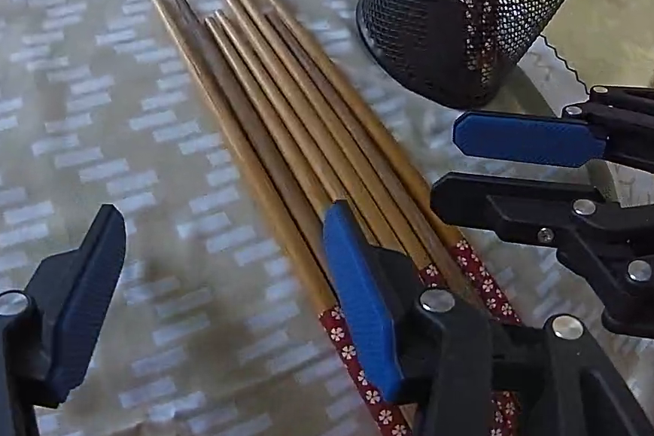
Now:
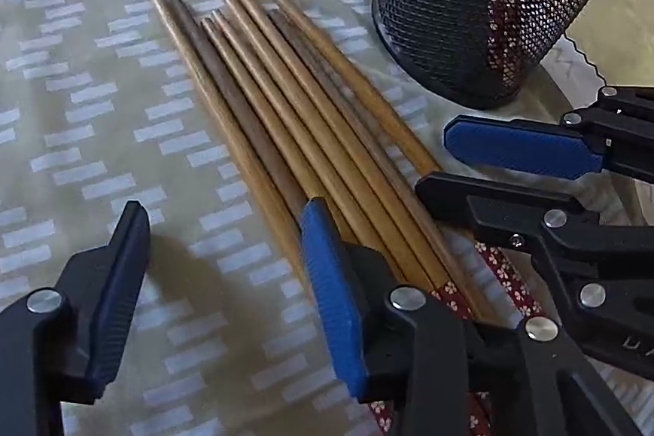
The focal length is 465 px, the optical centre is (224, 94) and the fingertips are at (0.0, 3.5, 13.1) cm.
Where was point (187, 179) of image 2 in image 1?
[178, 165]
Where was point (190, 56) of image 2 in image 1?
[188, 52]
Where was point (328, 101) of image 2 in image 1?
[320, 96]
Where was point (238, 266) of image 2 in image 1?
[225, 247]
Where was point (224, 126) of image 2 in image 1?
[219, 117]
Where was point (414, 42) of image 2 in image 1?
[395, 44]
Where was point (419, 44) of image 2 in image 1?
[400, 46]
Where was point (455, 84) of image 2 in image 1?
[434, 84]
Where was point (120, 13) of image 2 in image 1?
[118, 13]
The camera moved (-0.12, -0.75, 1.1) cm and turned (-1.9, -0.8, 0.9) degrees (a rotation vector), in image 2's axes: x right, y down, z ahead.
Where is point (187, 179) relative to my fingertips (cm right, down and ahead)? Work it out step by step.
Match in image 1: (178, 165)
Lens distortion: small
Corrected for the turn = (178, 165) rotated by (1.9, 0.8, -0.9) degrees = (186, 150)
Disparity in y = 150 - 179 = -29 px
Pixels from centre = 150 - 94 = 56 px
Depth = (focal length × move down - pixels from centre × move ahead) / disparity = (465 × (-0.75) - 56 × 1.1) / (-29) = (-348.75 - 61.6) / (-29) = -410.35 / (-29) = 14.2 cm
Right of the camera = (x - centre x) × depth / focal length = (187 - 224) × 14.2 / 465 = -1.1 cm
Down from the camera = (y - centre y) × depth / focal length = (179 - 94) × 14.2 / 465 = 2.6 cm
Offset = (right, down, depth) - fingertips = (-1.1, 2.6, 14.2) - (0.0, 3.5, 13.1) = (-1.1, -0.9, 1.1) cm
Between the fingers? maybe
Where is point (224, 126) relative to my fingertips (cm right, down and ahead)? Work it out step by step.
Match in image 1: (219, 117)
Lens distortion: small
Corrected for the turn = (219, 117) rotated by (1.9, 0.8, -0.9) degrees = (226, 102)
Disparity in y = 102 - 126 = -24 px
Pixels from centre = 102 - 94 = 8 px
Depth = (focal length × move down - pixels from centre × move ahead) / disparity = (465 × (-0.75) - 8 × 1.1) / (-24) = (-348.75 - 8.8) / (-24) = -357.55 / (-24) = 14.9 cm
Right of the camera = (x - centre x) × depth / focal length = (224 - 224) × 14.9 / 465 = 0.0 cm
Down from the camera = (y - centre y) × depth / focal length = (126 - 94) × 14.9 / 465 = 1.0 cm
Offset = (right, down, depth) - fingertips = (0.0, 1.0, 14.9) - (0.0, 3.5, 13.1) = (0.0, -2.5, 1.8) cm
Between the fingers? no
